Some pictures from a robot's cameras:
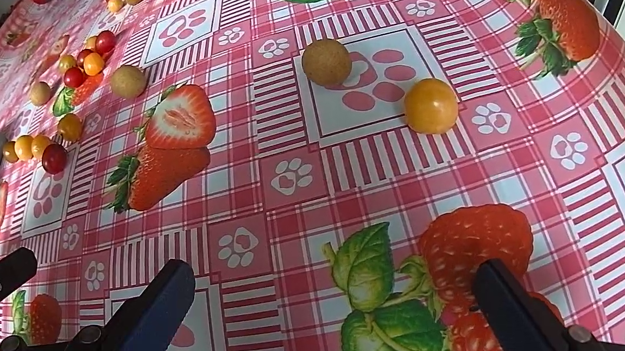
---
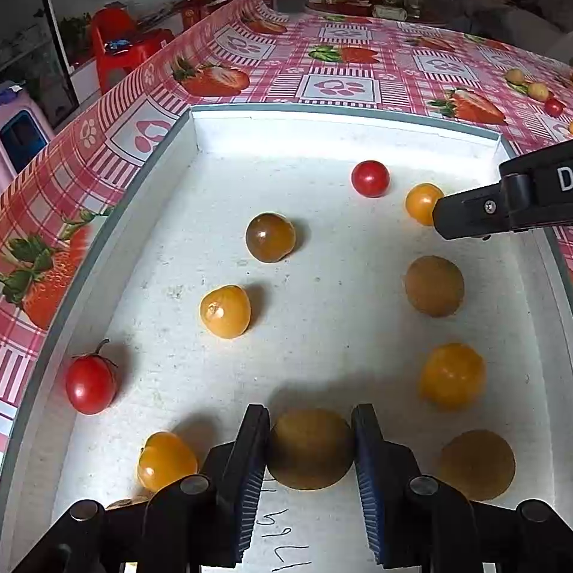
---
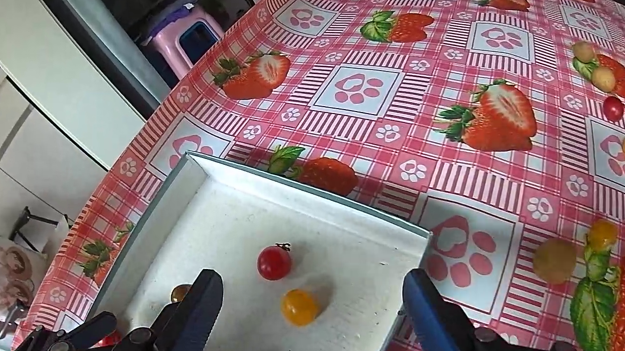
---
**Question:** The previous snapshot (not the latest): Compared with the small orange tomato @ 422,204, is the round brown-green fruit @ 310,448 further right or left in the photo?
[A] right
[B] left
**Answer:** [B]

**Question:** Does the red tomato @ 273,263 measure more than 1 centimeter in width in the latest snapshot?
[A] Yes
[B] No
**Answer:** [A]

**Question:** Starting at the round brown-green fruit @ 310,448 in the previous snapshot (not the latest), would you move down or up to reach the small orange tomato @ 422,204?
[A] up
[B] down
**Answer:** [A]

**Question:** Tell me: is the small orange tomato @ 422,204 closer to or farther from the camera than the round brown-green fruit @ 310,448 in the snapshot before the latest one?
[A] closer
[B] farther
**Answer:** [B]

